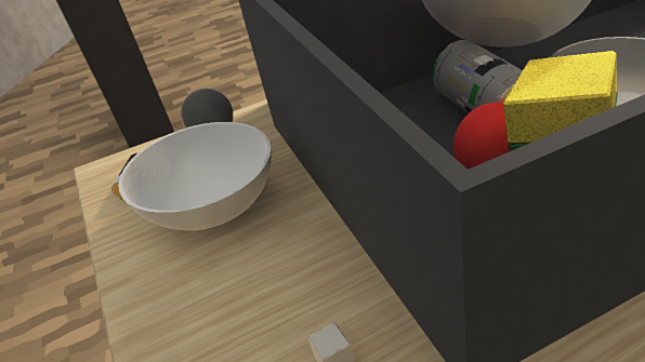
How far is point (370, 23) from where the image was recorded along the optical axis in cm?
62.4

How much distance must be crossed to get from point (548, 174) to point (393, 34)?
412 mm

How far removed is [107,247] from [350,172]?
0.851ft

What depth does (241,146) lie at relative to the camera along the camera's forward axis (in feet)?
1.906

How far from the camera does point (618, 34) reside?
0.691 m

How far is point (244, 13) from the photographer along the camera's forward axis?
22.51 inches

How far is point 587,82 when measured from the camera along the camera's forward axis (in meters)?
0.379

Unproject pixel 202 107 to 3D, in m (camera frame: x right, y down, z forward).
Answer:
(-0.128, -0.080, 0.625)

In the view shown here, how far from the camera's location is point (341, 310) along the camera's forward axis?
0.424 metres

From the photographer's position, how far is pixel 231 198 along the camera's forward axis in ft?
1.583

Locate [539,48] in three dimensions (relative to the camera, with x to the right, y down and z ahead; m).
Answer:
(0.281, -0.173, 0.697)

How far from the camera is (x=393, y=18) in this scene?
63.2 centimetres

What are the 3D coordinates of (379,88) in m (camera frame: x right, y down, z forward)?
(0.070, -0.113, 0.672)

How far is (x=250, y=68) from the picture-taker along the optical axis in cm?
281.6
